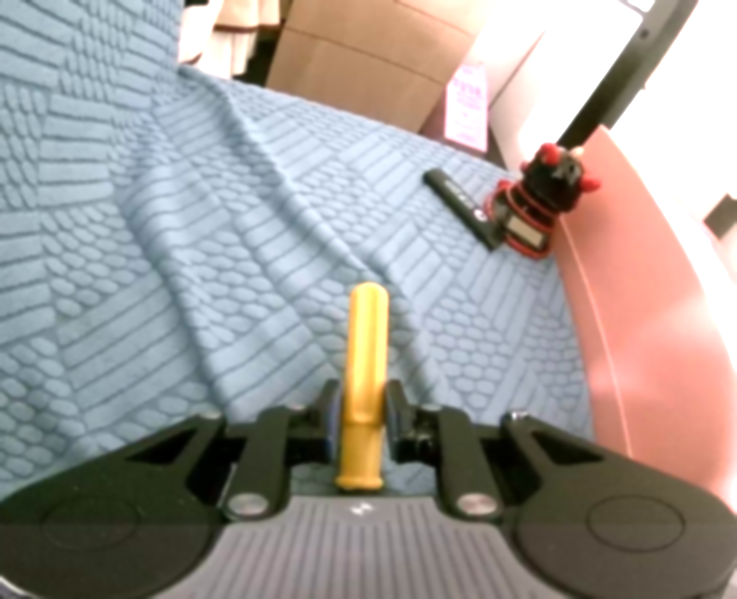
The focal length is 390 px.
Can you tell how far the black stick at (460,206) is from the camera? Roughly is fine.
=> 12 inches.
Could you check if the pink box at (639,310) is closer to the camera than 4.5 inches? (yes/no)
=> No.
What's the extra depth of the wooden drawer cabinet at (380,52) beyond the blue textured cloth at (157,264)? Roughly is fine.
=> 22 inches.
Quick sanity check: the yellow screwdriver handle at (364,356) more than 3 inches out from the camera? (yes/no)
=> Yes.
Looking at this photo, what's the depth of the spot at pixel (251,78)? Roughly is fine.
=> 34 inches.
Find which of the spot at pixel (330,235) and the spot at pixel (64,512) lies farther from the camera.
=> The spot at pixel (330,235).
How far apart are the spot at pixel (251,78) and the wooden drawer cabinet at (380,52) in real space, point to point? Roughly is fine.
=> 14 inches.
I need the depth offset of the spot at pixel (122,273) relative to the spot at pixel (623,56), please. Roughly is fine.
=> -4 inches.
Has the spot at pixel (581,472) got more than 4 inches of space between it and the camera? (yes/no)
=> No.
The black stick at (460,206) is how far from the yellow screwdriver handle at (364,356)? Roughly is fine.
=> 7 inches.
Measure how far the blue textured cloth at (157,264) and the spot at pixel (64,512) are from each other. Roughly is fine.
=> 6 inches.
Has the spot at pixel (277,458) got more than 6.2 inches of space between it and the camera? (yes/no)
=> No.
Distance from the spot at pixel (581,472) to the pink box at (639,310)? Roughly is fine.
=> 9 inches.
